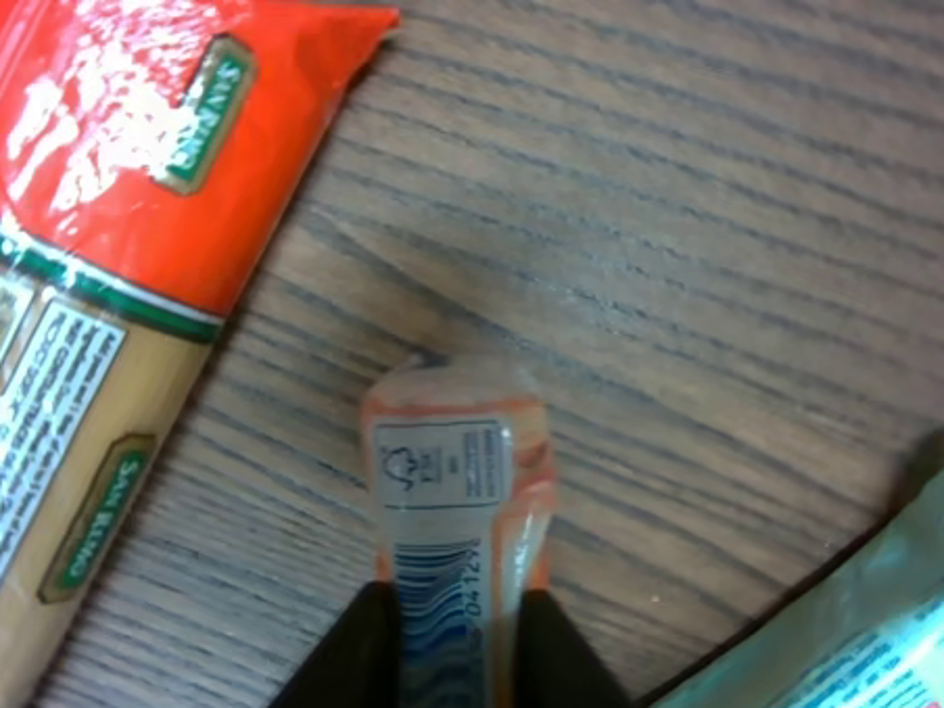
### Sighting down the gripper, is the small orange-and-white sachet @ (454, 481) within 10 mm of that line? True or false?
false

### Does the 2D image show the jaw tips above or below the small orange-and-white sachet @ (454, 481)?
The jaw tips appear below the small orange-and-white sachet @ (454, 481) in the 2D image.

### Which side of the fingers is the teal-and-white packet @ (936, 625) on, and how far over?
It's 81 mm to the right.

